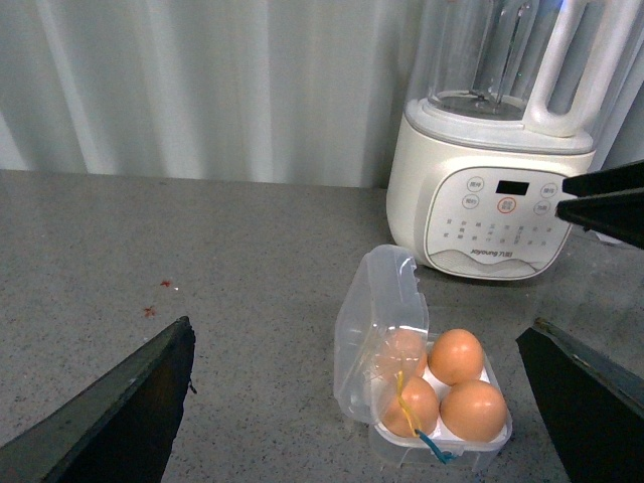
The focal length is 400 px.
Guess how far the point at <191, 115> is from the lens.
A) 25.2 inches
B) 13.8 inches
A) 25.2 inches
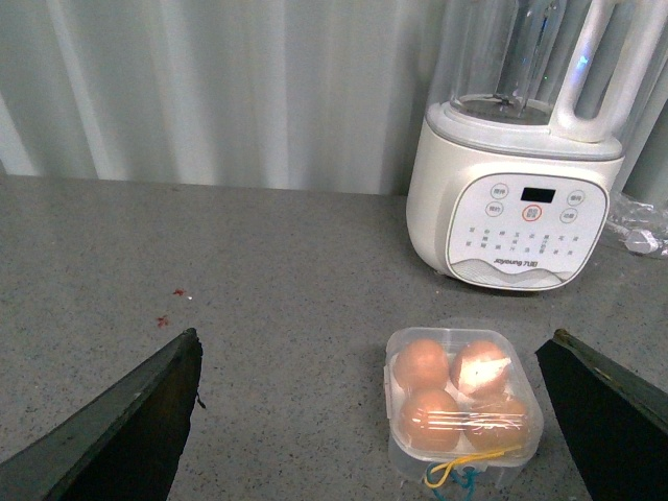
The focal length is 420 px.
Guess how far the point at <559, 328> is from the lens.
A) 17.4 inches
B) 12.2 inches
A) 17.4 inches
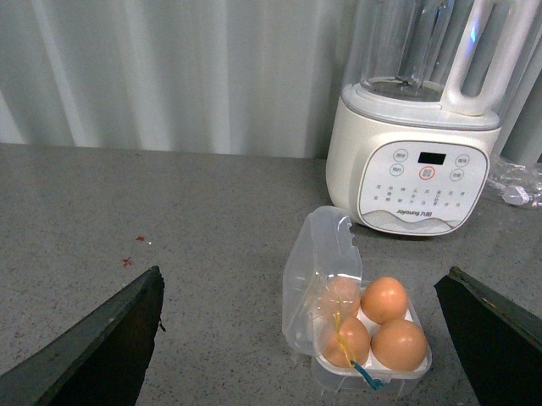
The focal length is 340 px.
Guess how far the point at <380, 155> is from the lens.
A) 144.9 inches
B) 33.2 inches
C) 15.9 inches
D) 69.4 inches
C) 15.9 inches
